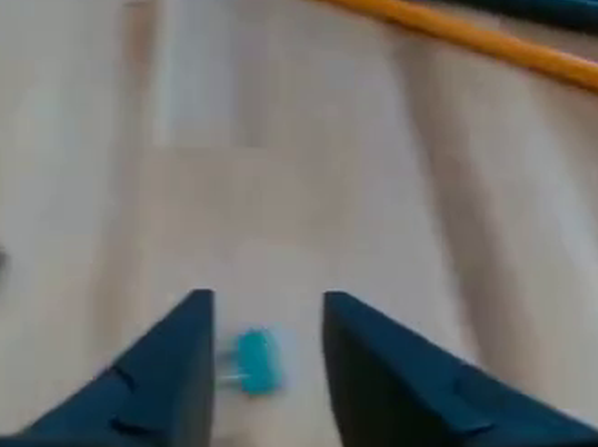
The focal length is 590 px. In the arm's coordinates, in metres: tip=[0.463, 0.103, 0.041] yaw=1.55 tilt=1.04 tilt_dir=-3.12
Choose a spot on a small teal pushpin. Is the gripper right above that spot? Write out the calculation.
Small teal pushpin: pixel (255, 377)
Where the gripper would land: (277, 404)
Error right in the image ≈ -0.005 m
Error up in the image ≈ 0.006 m
Image right, in the arm's axes = (cos(yaw), sin(yaw)) = (cos(1.55), sin(1.55)) = (0.021, 1.000)
Image up, in the arm's axes = (-sin(yaw), cos(yaw)) = (-1.000, 0.021)
Move = error right × image right + error up × image up = -0.005 × (0.021, 1.000) + 0.006 × (-1.000, 0.021) = (-0.006, -0.005) m
Target = tip + move = (0.463, 0.103) + (-0.006, -0.005) = (0.457, 0.098) m
Length of the move = √((-0.006)² + (-0.005)²) = 0.008 m
Lined up (within 0.02 m)? 0.008 < 0.02, so yes
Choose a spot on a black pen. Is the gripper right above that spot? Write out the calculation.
Black pen: pixel (569, 13)
Where the gripper would land: (277, 404)
Error right in the image ≈ 0.118 m
Error up in the image ≈ 0.141 m
Image right, in the arm's axes = (cos(yaw), sin(yaw)) = (cos(1.55), sin(1.55)) = (0.021, 1.000)
Image up, in the arm's axes = (-sin(yaw), cos(yaw)) = (-1.000, 0.021)
Move = error right × image right + error up × image up = 0.118 × (0.021, 1.000) + 0.141 × (-1.000, 0.021) = (-0.139, 0.121) m
Target = tip + move = (0.463, 0.103) + (-0.139, 0.121) = (0.324, 0.224) m
Length of the move = √((-0.139)² + 0.121²) = 0.184 m
Lined up (within 0.02 m)? 0.184 ≥ 0.02, so no
